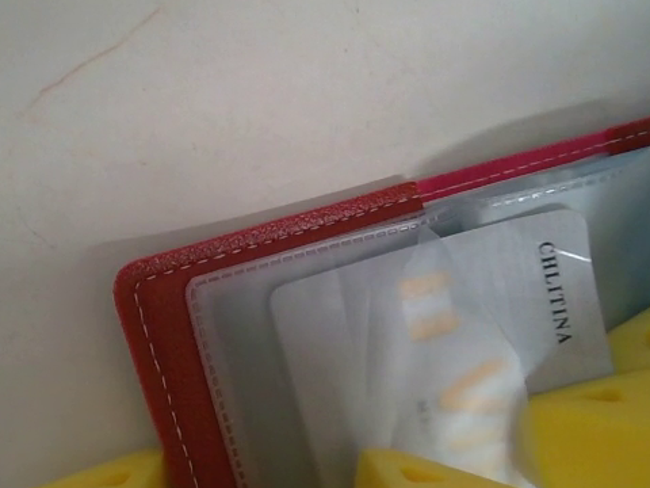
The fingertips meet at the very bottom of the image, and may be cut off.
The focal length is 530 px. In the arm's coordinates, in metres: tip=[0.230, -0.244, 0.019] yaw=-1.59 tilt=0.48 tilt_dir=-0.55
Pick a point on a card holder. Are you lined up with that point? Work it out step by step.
Card holder: pixel (160, 359)
Going straight down, the gripper lands at: (265, 475)
Offset right in the picture: about -0.017 m
Offset up in the picture: about 0.023 m
Picture right, in the arm's axes = (cos(yaw), sin(yaw)) = (cos(-1.59), sin(-1.59)) = (-0.019, -1.000)
Picture up, in the arm's axes = (-sin(yaw), cos(yaw)) = (1.000, -0.019)
Move = offset right * picture right + offset up * picture up = -0.017 * (-0.019, -1.000) + 0.023 * (1.000, -0.019) = (0.023, 0.017) m
New position = tip + move = (0.230, -0.244) + (0.023, 0.017) = (0.253, -0.227) m
Distance to move = sqrt(0.023^2 + 0.017^2) = 0.029 m
Lined up (within 0.02 m)? 0.029 >= 0.02, so no
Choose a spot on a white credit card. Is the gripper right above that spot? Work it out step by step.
White credit card: pixel (559, 290)
Going straight down, the gripper lands at: (265, 475)
Offset right in the picture: about 0.056 m
Offset up in the picture: about 0.031 m
Picture right, in the arm's axes = (cos(yaw), sin(yaw)) = (cos(-1.59), sin(-1.59)) = (-0.019, -1.000)
Picture up, in the arm's axes = (-sin(yaw), cos(yaw)) = (1.000, -0.019)
Move = offset right * picture right + offset up * picture up = 0.056 * (-0.019, -1.000) + 0.031 * (1.000, -0.019) = (0.030, -0.057) m
New position = tip + move = (0.230, -0.244) + (0.030, -0.057) = (0.260, -0.301) m
Distance to move = sqrt(0.030^2 + (-0.057)^2) = 0.064 m
Lined up (within 0.02 m)? 0.064 >= 0.02, so no
